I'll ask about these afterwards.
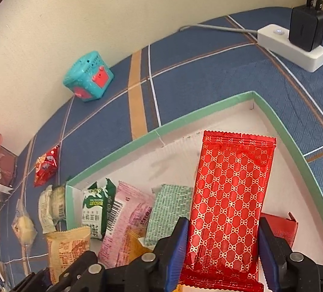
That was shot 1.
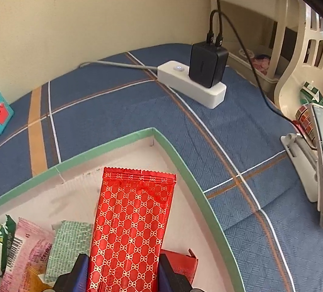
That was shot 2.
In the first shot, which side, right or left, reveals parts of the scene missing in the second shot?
left

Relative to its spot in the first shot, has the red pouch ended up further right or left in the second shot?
left

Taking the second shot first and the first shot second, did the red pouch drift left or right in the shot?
right

